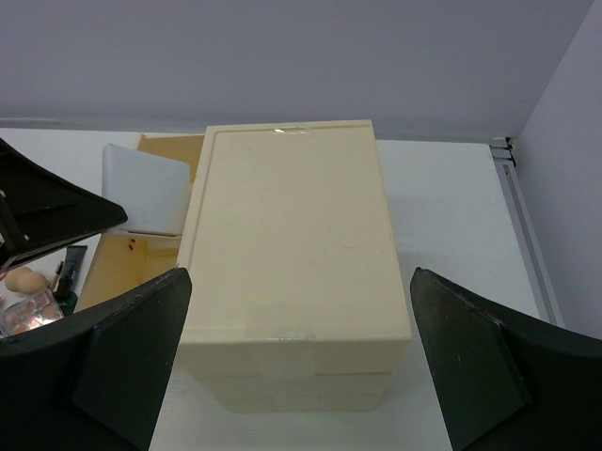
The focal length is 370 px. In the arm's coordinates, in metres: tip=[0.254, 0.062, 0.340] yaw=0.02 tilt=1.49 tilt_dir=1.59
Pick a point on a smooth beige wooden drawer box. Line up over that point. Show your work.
Smooth beige wooden drawer box: pixel (297, 324)
Spot straight below the gripper: (313, 419)
Error right in the image: about -0.006 m
Error up in the image: about 0.022 m
Image right, in the arm's axes = (cos(yaw), sin(yaw)) = (cos(0.02), sin(0.02)) = (1.000, 0.020)
Image up, in the arm's axes = (-sin(yaw), cos(yaw)) = (-0.020, 1.000)
Move = error right * image right + error up * image up = -0.006 * (1.000, 0.020) + 0.022 * (-0.020, 1.000) = (-0.006, 0.022) m
New position = tip + move = (0.254, 0.062) + (-0.006, 0.022) = (0.248, 0.084) m
Distance to move = sqrt((-0.006)^2 + 0.022^2) = 0.023 m
Lined up before the move (within 0.02 m)? 0.023 >= 0.02, so no
